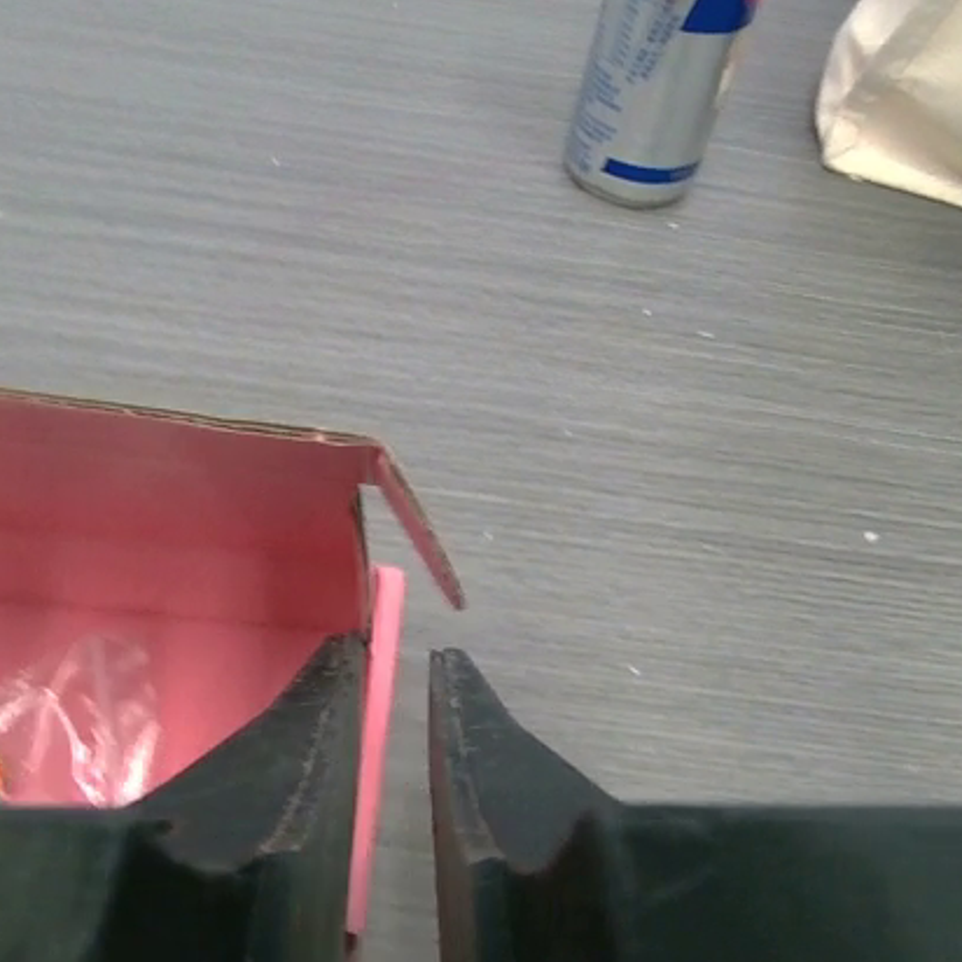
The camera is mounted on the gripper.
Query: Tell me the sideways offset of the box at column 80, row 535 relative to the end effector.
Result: 62 millimetres left
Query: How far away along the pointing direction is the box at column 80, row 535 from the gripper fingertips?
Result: 37 millimetres
